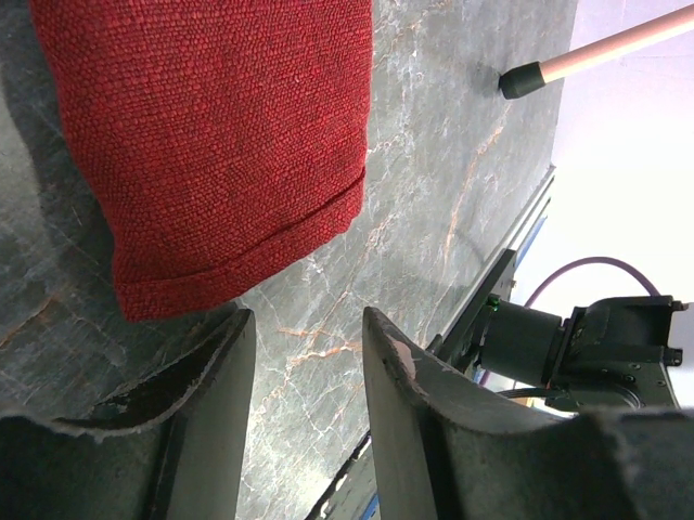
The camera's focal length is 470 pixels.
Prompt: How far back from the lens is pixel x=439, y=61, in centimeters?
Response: Approximately 23.4 cm.

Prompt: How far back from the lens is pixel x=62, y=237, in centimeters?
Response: Approximately 9.2 cm.

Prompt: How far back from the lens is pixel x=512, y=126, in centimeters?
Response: Approximately 38.5 cm.

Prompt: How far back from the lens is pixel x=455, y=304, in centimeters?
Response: Approximately 36.9 cm.

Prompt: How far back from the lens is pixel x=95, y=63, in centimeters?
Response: Approximately 7.3 cm.

